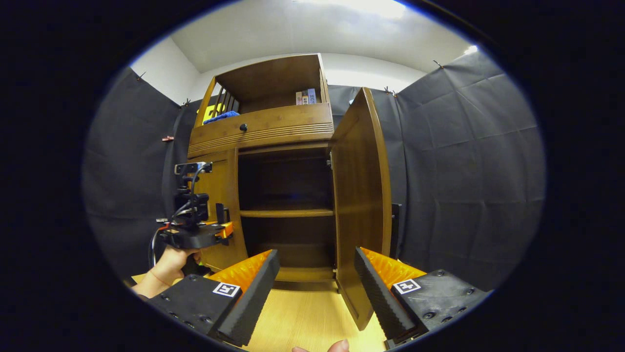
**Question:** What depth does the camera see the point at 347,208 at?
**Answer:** About 30.5 cm.

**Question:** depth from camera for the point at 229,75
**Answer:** About 58.3 cm.

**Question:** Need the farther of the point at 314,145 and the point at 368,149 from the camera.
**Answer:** The point at 314,145.

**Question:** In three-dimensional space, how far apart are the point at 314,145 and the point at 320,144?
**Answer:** About 1.9 cm.

